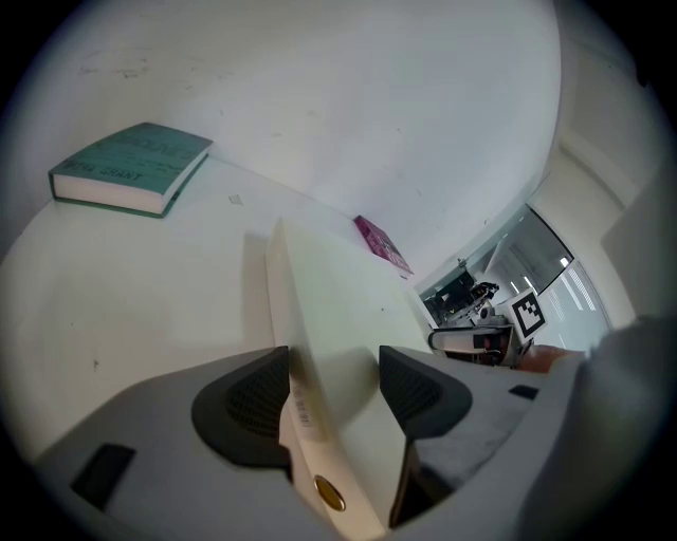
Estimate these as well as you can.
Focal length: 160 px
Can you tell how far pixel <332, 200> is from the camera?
About 48.3 cm
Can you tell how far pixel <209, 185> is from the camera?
About 20.4 cm
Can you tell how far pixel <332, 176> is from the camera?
About 41.8 cm
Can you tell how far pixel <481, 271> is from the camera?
About 460.0 cm
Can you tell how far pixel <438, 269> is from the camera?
About 149.8 cm
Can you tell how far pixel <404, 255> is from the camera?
About 97.7 cm
